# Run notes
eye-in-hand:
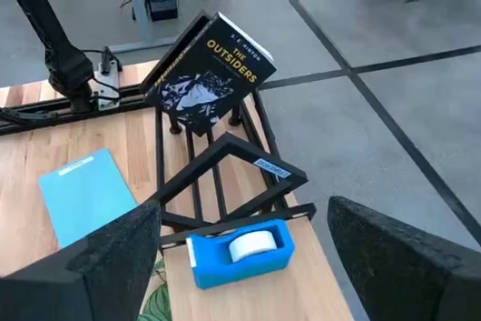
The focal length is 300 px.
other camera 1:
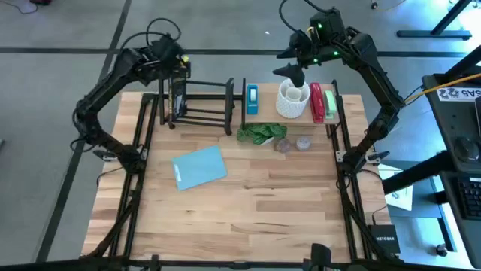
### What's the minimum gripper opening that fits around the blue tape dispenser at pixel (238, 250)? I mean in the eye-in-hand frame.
5.7 centimetres

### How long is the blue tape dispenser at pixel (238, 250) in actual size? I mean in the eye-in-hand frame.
11.9 centimetres

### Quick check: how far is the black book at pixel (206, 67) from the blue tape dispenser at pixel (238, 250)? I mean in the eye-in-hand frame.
32.3 centimetres

